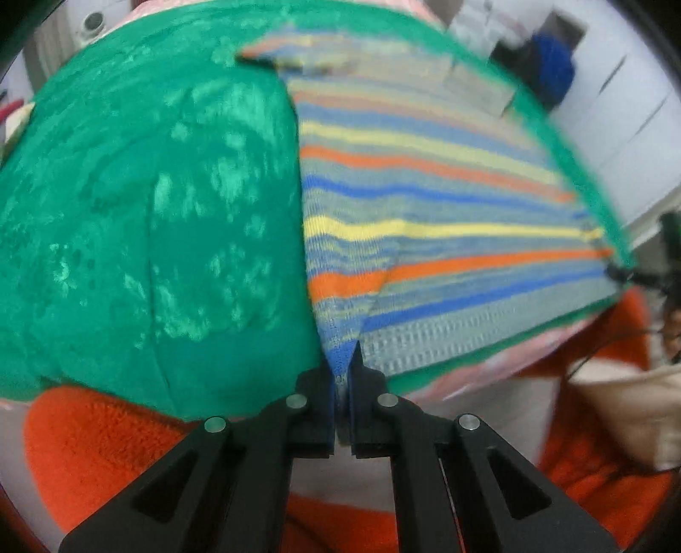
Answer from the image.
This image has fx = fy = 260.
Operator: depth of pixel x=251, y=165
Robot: 6.2 inches
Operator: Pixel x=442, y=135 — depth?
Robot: 8.2 inches
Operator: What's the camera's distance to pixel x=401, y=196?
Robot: 6.5 inches
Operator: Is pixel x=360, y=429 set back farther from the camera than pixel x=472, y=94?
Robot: No
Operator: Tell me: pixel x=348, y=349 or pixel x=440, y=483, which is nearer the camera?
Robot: Pixel x=440, y=483
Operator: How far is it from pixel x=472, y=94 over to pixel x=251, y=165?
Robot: 14.6 inches
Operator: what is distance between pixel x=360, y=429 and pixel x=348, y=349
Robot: 1.7 inches
